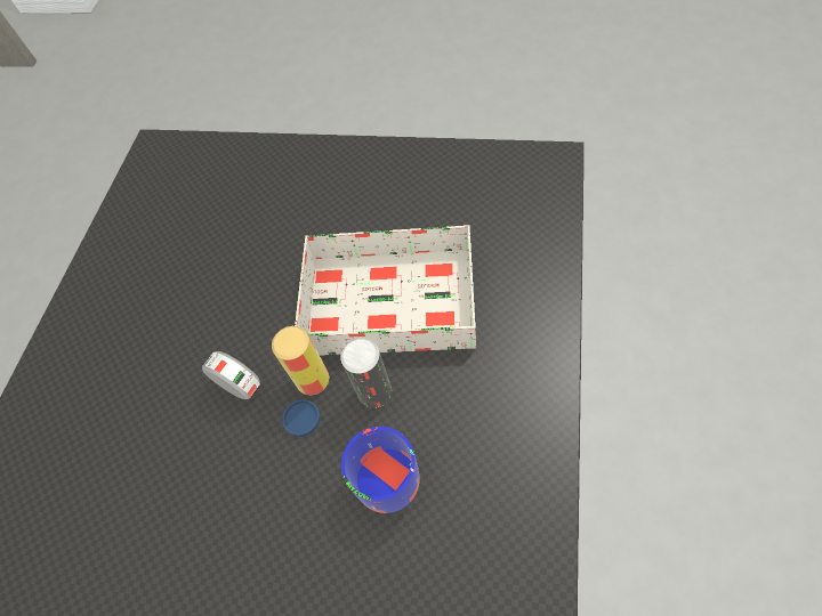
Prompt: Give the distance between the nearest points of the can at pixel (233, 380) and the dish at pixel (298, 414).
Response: Approximately 5.5 centimetres

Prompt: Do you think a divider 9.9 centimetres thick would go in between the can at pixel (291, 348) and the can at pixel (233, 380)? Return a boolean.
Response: False

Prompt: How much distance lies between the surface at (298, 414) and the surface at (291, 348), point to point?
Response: Approximately 14.1 centimetres

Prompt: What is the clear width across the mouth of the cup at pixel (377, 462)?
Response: Approximately 8.8 centimetres

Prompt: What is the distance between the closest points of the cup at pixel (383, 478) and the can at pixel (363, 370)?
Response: Approximately 6.1 centimetres

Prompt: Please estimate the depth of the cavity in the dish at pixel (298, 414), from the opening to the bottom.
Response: Approximately 0.7 centimetres

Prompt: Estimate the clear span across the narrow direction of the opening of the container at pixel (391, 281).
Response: Approximately 18.5 centimetres

